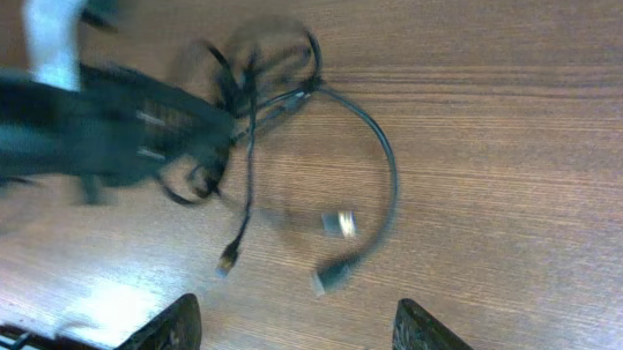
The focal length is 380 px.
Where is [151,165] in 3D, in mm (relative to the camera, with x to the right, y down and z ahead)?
(-95, -5, 220)

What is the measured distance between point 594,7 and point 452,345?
1.229 ft

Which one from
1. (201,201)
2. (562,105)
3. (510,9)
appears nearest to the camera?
(562,105)

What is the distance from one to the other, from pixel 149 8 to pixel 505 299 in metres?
0.561

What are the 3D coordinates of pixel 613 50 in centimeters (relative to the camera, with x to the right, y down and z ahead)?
(24.6, -10.2, 31.3)

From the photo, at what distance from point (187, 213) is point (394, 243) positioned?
0.791 feet

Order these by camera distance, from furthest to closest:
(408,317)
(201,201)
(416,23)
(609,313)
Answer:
(201,201) → (416,23) → (609,313) → (408,317)

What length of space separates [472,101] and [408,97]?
5.7 cm

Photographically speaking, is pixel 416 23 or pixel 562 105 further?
pixel 416 23

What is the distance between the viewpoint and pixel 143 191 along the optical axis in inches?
18.49

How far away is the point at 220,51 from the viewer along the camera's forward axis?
0.465 meters

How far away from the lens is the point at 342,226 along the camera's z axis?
368 millimetres

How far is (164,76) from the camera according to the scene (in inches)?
19.34

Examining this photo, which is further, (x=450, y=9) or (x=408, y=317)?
(x=450, y=9)

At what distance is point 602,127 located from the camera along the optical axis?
12.01 inches

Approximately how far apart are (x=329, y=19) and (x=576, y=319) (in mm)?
359

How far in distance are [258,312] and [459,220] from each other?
21.7 centimetres

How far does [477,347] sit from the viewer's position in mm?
309

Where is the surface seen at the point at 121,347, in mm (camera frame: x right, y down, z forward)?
(-33, 30, 64)

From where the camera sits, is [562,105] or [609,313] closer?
[609,313]

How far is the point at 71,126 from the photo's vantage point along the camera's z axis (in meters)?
0.185

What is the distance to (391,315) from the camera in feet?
1.106

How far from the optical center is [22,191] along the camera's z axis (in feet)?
1.836
